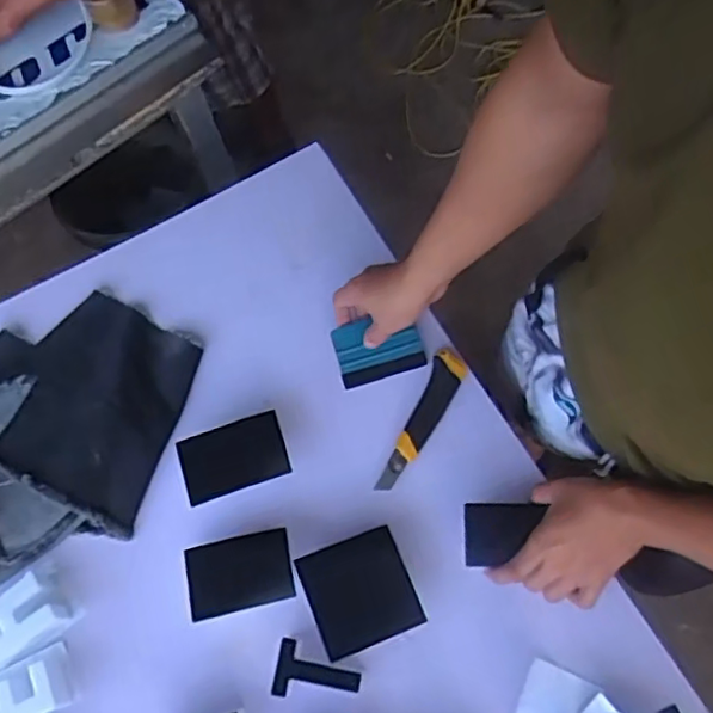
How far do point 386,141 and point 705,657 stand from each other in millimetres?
1325

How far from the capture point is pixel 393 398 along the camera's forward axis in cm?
82.3

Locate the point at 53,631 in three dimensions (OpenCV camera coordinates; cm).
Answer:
(-30.8, 27.9, 75.3)

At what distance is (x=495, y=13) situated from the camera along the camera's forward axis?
6.256 feet

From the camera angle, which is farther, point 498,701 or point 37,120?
point 37,120

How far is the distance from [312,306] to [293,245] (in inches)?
3.17

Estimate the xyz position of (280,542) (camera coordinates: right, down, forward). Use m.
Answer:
(-0.078, 0.190, 0.749)

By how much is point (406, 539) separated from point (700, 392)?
404 mm

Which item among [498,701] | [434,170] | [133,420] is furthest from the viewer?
[434,170]

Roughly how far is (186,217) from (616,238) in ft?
2.006

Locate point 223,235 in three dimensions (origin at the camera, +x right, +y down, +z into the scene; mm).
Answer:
(-161, -146, 889)

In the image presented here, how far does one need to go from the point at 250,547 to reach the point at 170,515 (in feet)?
0.342

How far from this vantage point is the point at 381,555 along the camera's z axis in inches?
28.71

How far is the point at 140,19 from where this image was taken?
3.247ft

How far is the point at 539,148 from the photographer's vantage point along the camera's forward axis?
52.4 cm

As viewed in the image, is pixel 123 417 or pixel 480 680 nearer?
pixel 480 680

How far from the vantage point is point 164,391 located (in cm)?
83.8

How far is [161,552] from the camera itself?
30.54 inches

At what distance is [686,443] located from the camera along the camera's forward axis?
476mm

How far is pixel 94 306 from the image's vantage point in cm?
86.6

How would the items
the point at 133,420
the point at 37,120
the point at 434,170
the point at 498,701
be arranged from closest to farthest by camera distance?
the point at 498,701
the point at 133,420
the point at 37,120
the point at 434,170

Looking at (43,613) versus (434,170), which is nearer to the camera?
(43,613)

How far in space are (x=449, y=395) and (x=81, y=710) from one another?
490 mm
